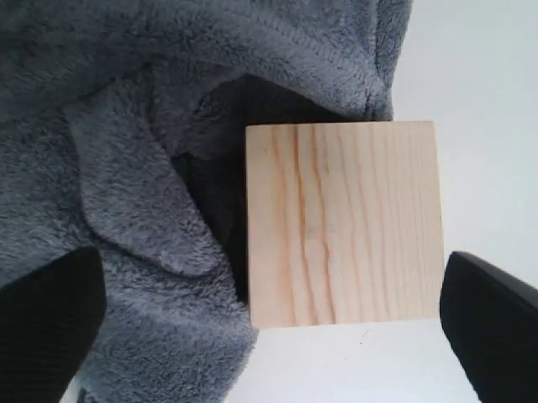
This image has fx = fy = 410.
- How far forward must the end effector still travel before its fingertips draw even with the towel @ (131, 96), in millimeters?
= 63
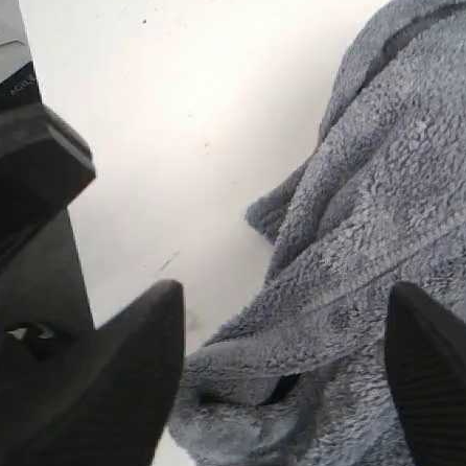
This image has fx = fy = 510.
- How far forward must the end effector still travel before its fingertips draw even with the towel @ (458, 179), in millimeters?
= 65
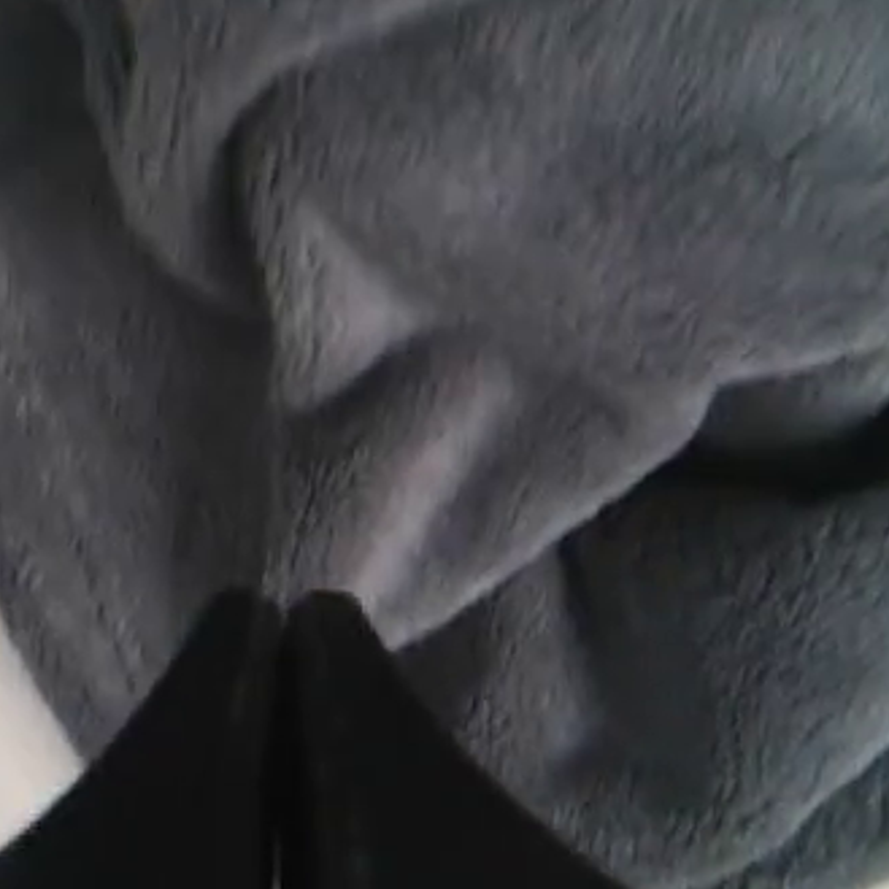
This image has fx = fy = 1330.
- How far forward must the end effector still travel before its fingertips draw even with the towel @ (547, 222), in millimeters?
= 49
